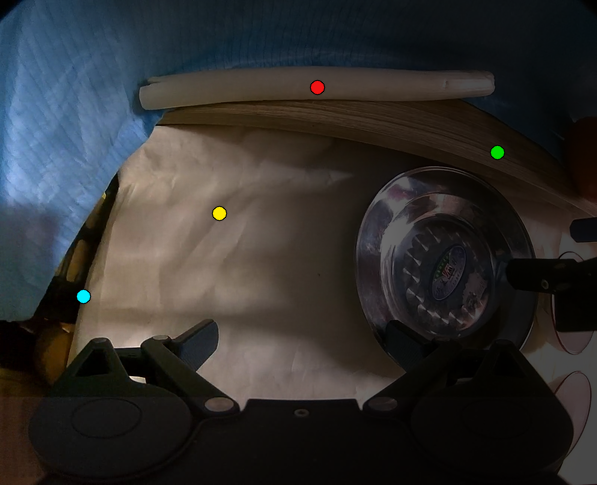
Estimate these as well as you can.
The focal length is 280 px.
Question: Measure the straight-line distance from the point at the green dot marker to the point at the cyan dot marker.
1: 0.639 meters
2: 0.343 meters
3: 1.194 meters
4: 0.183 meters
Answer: 2: 0.343 meters

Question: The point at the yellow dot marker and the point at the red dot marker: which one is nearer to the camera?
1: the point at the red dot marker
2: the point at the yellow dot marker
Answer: 1: the point at the red dot marker

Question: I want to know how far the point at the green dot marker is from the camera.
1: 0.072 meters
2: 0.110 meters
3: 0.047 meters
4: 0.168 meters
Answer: 4: 0.168 meters

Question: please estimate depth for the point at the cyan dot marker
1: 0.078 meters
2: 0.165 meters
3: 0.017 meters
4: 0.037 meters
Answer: 2: 0.165 meters

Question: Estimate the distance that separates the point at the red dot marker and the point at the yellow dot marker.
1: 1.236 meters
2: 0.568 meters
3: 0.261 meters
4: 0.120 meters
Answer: 4: 0.120 meters

